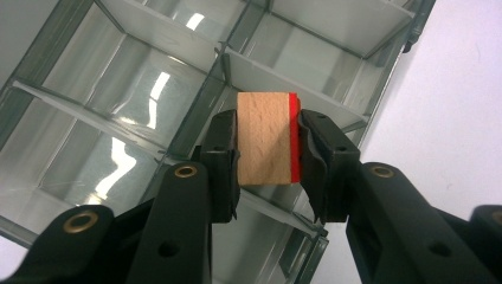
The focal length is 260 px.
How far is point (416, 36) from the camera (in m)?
0.116
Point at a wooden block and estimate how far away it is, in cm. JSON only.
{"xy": [266, 109], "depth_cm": 9.2}
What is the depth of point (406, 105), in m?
0.144
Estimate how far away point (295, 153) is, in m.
0.091
